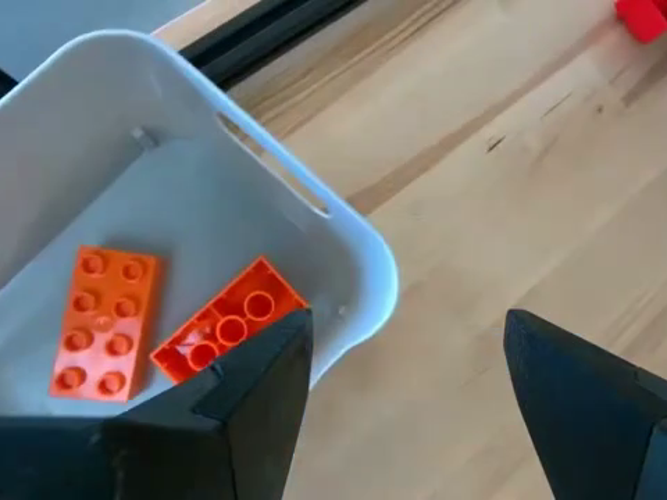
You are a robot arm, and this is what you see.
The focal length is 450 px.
Looking at this photo, what's the depth of the spot at (x=103, y=377)? Answer in mm.
Answer:
200
Tell me how far it is between the spot at (x=221, y=257) and the spot at (x=602, y=177). Answer in mm.
Answer:
223
which is nearer, the spot at (x=221, y=257) or the spot at (x=34, y=113)
Answer:
spot at (x=34, y=113)
Tell me which of the spot at (x=602, y=177) and the spot at (x=277, y=185) is more distant from the lens.
Answer:
spot at (x=602, y=177)
Distance from camera to the spot at (x=502, y=404): does it exceed 500 mm? True or false?
Answer:
false
